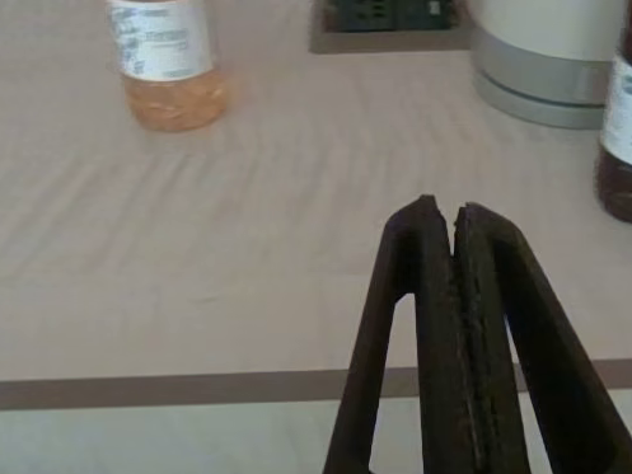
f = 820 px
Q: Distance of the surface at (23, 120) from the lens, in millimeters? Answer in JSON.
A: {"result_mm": 585}
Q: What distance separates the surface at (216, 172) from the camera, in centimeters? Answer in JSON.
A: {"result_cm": 51.6}
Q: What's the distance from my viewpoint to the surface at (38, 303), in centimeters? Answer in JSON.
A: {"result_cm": 42.6}
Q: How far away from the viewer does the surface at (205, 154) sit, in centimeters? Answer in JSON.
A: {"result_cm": 53.4}
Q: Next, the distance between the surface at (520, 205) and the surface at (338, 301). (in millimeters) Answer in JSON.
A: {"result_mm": 130}
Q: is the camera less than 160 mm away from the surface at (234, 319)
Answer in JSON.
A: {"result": false}
